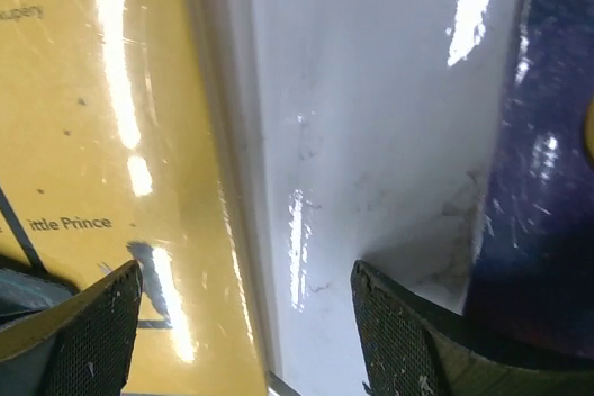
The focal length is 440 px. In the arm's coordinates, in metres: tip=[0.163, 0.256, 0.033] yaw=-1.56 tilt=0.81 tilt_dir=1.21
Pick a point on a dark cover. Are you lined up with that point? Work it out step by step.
Dark cover: at (557, 162)
Going straight down, the gripper lands at: (296, 233)
Error right in the image ≈ 0.071 m
Error up in the image ≈ 0.065 m
Image right, in the arm's axes = (cos(yaw), sin(yaw)) = (cos(-1.56), sin(-1.56)) = (0.011, -1.000)
Image up, in the arm's axes = (-sin(yaw), cos(yaw)) = (1.000, 0.011)
Move = error right · image right + error up · image up = 0.071 · (0.011, -1.000) + 0.065 · (1.000, 0.011) = (0.066, -0.070) m
Goal = tip + move = (0.163, 0.256) + (0.066, -0.070) = (0.229, 0.186) m
Length of the move = √(0.066² + (-0.070)²) = 0.096 m
Lined up (within 0.02 m)? 0.096 ≥ 0.02, so no
